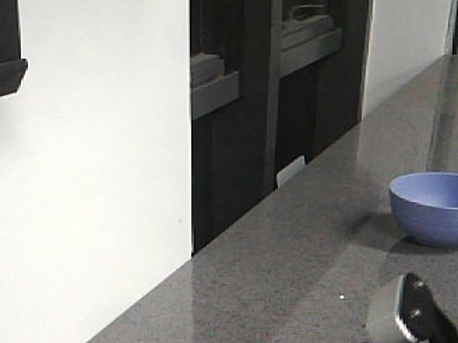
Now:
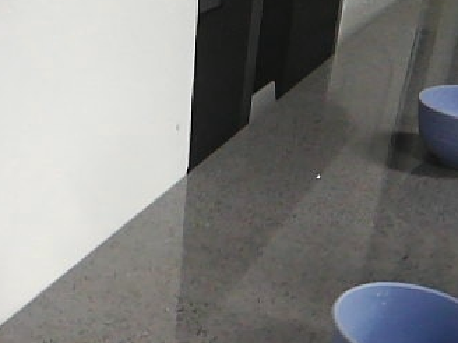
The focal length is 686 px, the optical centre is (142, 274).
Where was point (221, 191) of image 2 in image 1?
[218, 272]
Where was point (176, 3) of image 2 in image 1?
[170, 127]
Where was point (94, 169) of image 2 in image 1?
[105, 262]
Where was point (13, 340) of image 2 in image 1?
out of view
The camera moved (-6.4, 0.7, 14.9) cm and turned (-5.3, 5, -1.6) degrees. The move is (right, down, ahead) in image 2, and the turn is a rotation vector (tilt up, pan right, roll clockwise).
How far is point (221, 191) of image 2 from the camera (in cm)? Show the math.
In image 1: (218, 272)
Lens distortion: small
With the camera's turn undone = (218, 272) rotated by (5.3, -5, 1.6) degrees = (159, 210)
Parallax in x = 159 - 221 = -62 px
Pixels from centre = 159 - 142 = 17 px
Depth = (focal length * move right - pixels from centre * move ahead) / parallax = (686 * (-6.4) - 17 * 14.9) / (-62) = (-4390.4 - 253.3) / (-62) = -4643.7 / (-62) = 74.9 cm
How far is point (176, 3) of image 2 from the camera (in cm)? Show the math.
In image 1: (170, 127)
Lens distortion: small
With the camera's turn undone = (170, 127) rotated by (5.3, -5, 1.6) degrees = (115, 59)
Parallax in x = 115 - 176 = -61 px
Pixels from centre = 115 - 142 = -27 px
Depth = (focal length * move right - pixels from centre * move ahead) / parallax = (686 * (-6.4) - (-27) * 14.9) / (-61) = (-4390.4 - (-402.3)) / (-61) = -3988.1 / (-61) = 65.4 cm
